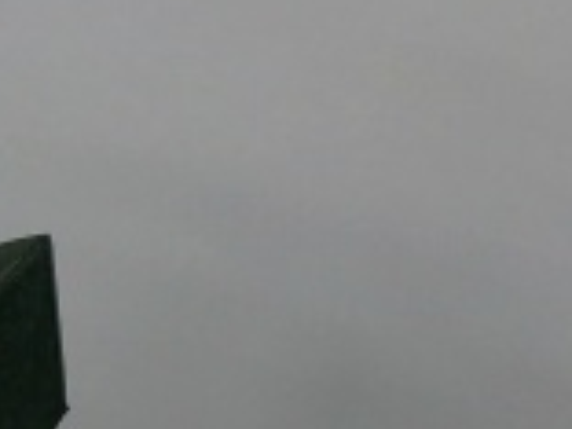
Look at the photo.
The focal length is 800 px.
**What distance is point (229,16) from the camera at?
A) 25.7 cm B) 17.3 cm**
A)

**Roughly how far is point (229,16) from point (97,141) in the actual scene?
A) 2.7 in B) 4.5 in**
A)

